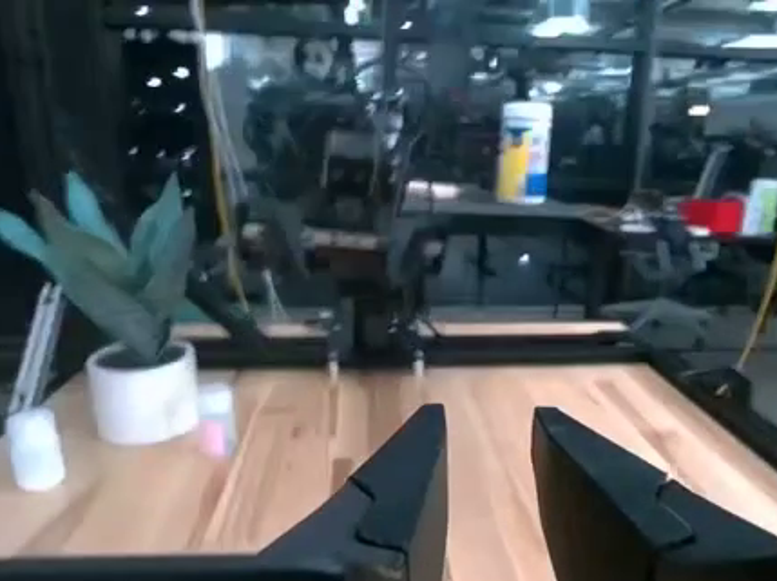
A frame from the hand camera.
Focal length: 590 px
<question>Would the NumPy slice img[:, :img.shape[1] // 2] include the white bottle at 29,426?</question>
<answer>yes</answer>
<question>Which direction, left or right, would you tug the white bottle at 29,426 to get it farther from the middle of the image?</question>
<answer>left</answer>
